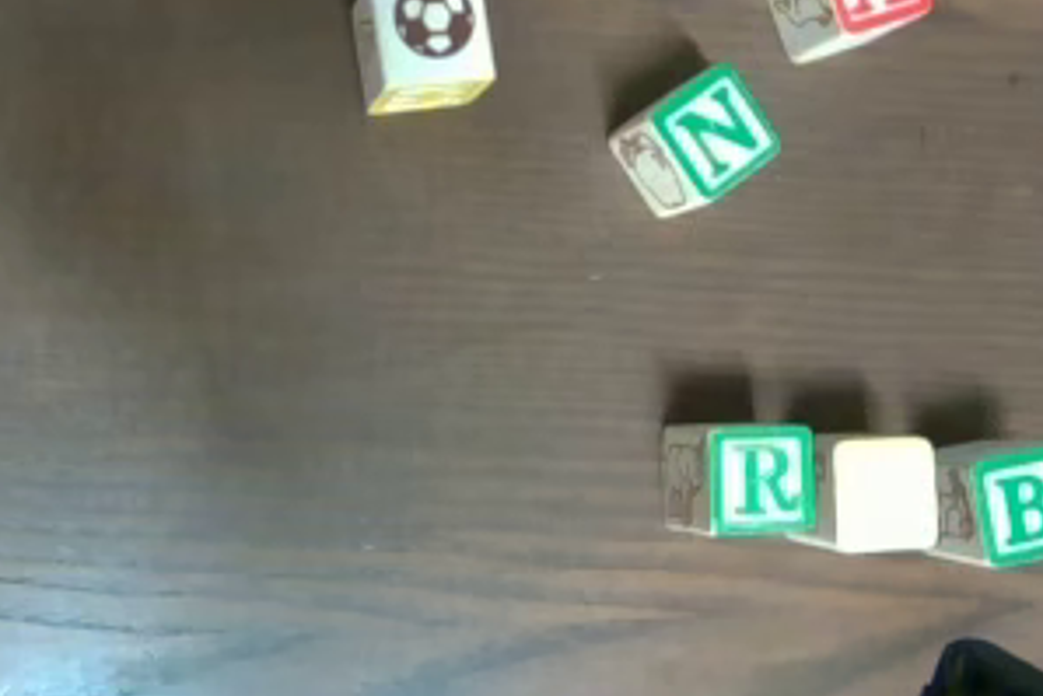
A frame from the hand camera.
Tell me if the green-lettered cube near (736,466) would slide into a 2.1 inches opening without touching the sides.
Yep.
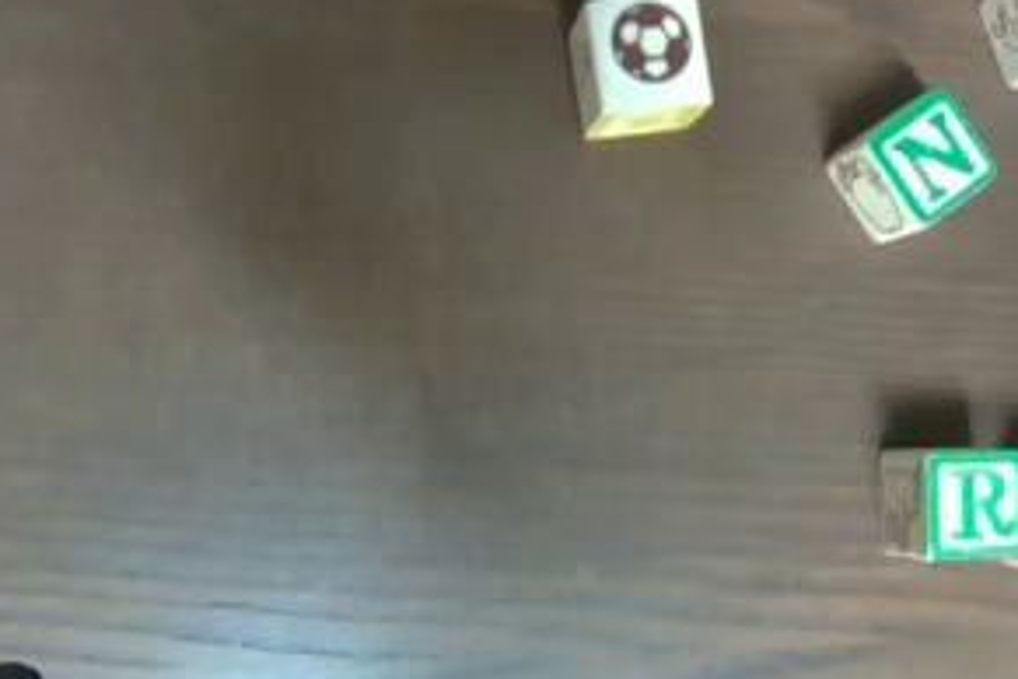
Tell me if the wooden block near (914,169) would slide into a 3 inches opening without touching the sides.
Yep.
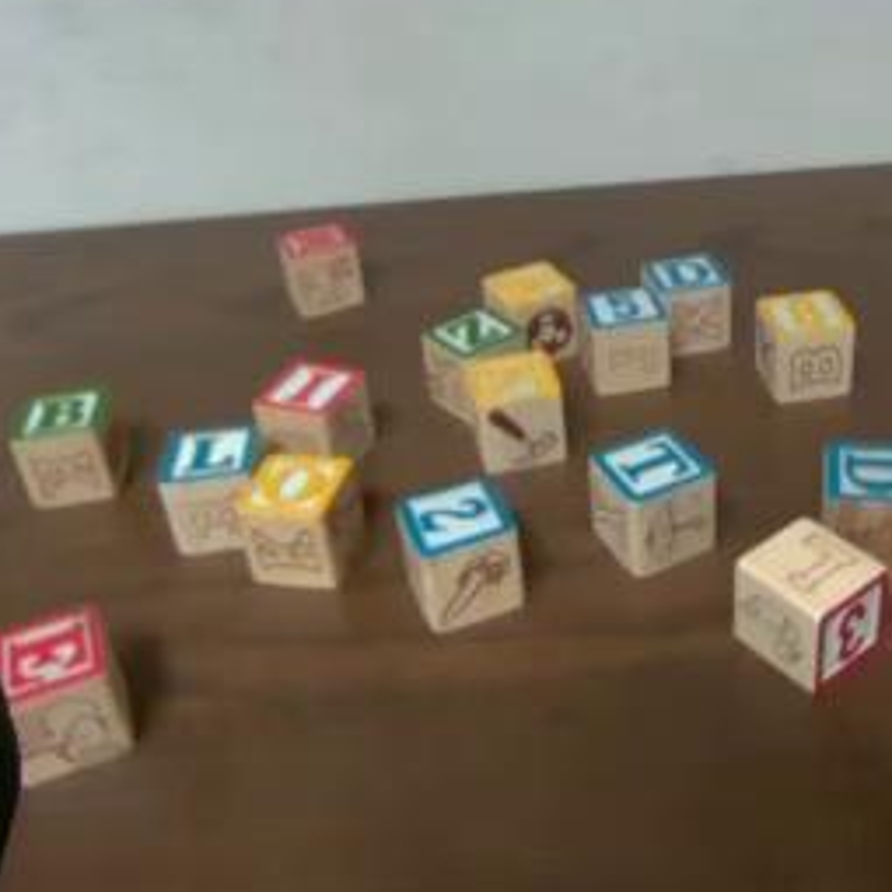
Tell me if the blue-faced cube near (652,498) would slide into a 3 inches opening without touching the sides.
Yep.
